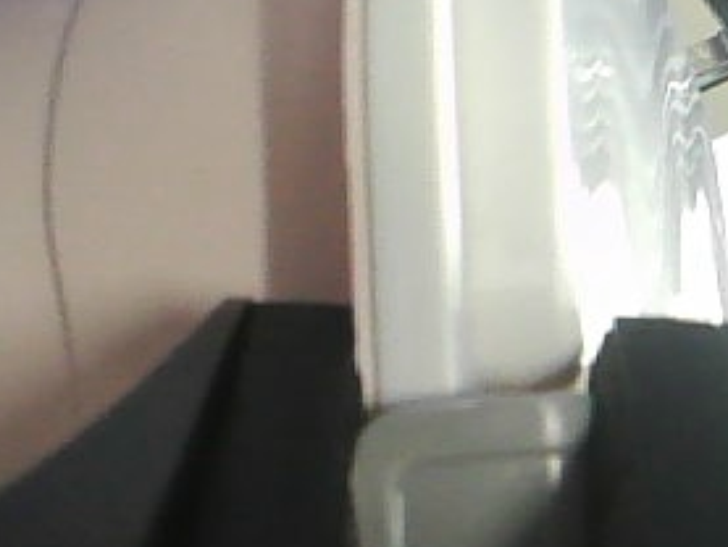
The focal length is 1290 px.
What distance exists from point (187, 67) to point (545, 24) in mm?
55

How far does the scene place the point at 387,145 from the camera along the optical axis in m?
0.104

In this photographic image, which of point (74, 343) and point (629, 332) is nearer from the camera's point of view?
point (629, 332)

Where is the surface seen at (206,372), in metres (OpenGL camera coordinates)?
(-0.012, -0.008, -0.105)

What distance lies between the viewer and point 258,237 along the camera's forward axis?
0.142m

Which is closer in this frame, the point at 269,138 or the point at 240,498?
the point at 240,498

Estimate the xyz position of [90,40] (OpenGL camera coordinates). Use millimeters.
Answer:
(-33, 28, -156)

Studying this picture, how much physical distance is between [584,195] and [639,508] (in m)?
0.037

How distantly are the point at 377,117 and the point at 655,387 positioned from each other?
31 mm

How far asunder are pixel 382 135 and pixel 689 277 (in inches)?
3.23

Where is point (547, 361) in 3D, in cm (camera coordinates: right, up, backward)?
(1.4, -0.7, -10.2)

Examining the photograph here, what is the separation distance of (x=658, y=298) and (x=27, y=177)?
0.076 meters

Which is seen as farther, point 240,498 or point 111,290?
point 111,290

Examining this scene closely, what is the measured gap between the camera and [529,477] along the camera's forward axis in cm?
9.8

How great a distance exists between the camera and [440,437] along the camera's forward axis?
0.098 m

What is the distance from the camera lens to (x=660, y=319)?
11.0cm

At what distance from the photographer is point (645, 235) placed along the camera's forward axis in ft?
0.500

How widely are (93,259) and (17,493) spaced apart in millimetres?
65

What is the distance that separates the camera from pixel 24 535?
82 mm

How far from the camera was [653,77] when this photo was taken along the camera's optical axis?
0.162m

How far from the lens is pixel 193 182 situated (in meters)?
0.145
